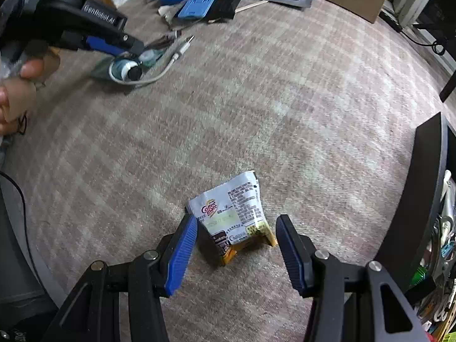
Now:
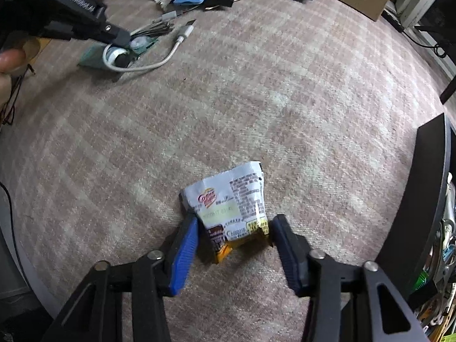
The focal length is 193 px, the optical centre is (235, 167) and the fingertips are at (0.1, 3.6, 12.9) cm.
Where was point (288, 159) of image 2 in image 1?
[289, 164]
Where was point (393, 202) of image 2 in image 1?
[391, 201]
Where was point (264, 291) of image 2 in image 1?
[269, 285]
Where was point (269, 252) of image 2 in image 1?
[273, 249]
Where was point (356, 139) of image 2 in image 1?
[354, 142]
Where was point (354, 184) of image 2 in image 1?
[352, 185]
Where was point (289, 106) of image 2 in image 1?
[289, 114]
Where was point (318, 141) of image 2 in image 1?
[317, 146]
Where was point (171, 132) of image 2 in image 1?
[182, 141]
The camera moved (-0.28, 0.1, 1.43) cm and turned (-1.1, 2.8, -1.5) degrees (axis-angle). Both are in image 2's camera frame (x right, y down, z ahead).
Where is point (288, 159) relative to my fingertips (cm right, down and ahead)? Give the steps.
In image 1: (289, 164)
Lens distortion: small
Corrected for the turn = (289, 164) rotated by (1.1, -2.8, 1.5) degrees = (279, 162)
Shift in x = 279 - 288 = -9 px, too small to triangulate
Depth by eye ≈ 13.2 cm
Right of the camera = (x - centre x) × depth / focal length = (288 - 235) × 13.2 / 193 = 3.6 cm
Down from the camera = (y - centre y) × depth / focal length = (159 - 167) × 13.2 / 193 = -0.5 cm
Offset = (right, down, depth) - fingertips = (3.6, -0.5, 13.2) - (0.1, 3.6, 12.9) = (3.5, -4.1, 0.3) cm
Between the fingers? no
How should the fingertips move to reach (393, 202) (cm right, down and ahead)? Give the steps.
In image 1: (391, 201)
Lens distortion: too large to triangulate
Depth by eye ≈ 12.5 cm
Right of the camera ≈ 13.9 cm
Down from the camera ≈ 3.1 cm
Offset = (right, down, depth) - fingertips = (13.9, 3.1, 12.5) - (0.1, 3.6, 12.9) = (13.8, -0.5, -0.4) cm
Between the fingers? no
